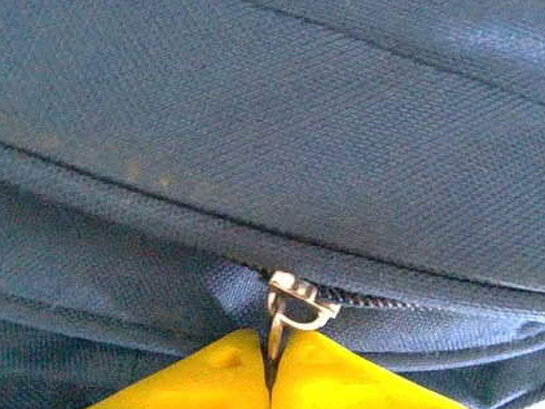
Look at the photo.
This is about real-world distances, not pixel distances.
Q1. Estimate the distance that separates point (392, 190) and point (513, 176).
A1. 23 mm

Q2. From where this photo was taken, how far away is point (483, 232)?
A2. 92 mm

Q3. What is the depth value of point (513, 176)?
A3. 92 mm

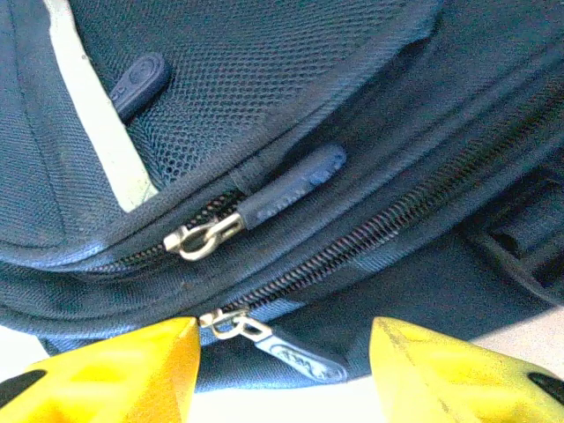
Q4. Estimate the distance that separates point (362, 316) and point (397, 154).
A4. 56 mm

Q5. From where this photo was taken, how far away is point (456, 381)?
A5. 72 mm

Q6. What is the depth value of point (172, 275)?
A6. 98 mm

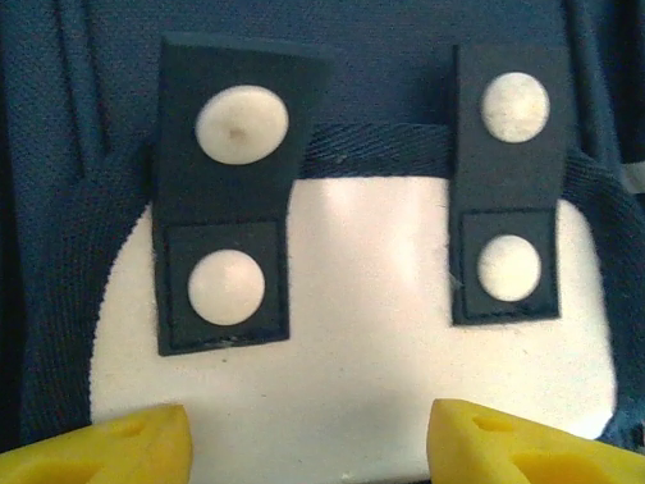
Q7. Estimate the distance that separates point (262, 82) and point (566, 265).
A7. 83 mm

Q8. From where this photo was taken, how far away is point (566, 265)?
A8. 118 mm

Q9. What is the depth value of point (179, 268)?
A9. 85 mm

